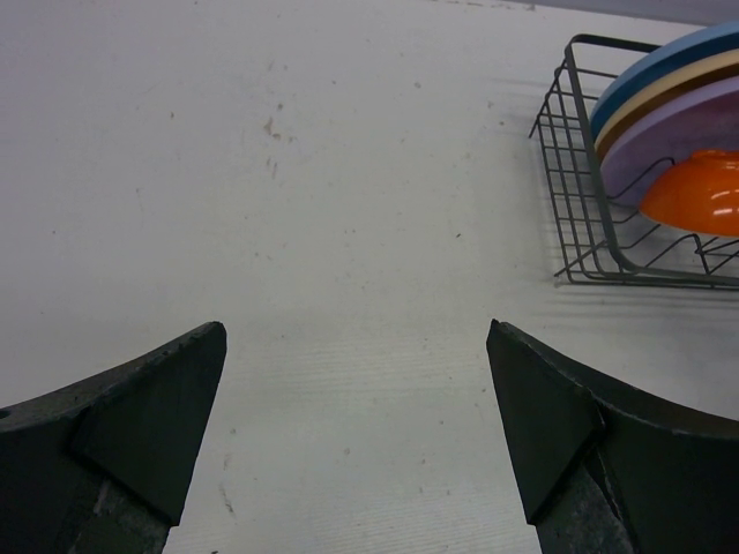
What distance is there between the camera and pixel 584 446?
0.087 meters

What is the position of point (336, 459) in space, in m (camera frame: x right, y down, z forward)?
(-0.032, 0.143, 0.358)

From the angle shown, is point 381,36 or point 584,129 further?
point 381,36

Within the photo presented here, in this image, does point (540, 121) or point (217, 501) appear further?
point (540, 121)

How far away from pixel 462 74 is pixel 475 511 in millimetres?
466

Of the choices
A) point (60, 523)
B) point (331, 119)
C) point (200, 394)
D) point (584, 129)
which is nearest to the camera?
point (60, 523)

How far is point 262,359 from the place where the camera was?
0.374 metres

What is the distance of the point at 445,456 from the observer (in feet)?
1.231

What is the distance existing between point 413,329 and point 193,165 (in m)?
0.257

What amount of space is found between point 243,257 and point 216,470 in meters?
0.175

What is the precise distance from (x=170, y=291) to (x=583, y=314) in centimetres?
39.0

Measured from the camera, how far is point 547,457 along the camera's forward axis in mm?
102

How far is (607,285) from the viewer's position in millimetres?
468

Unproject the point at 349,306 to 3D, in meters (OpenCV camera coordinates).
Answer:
(-0.025, 0.023, 0.405)

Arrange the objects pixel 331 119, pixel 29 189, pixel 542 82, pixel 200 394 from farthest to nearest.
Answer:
1. pixel 542 82
2. pixel 331 119
3. pixel 29 189
4. pixel 200 394

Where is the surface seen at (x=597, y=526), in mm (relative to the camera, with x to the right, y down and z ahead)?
(42, 47, 85)

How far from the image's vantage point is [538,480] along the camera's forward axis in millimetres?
107

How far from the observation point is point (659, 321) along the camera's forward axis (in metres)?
0.466

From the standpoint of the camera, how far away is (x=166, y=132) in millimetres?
429

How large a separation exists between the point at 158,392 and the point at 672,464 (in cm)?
10.3

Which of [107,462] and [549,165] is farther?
[549,165]

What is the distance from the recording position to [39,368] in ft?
1.111
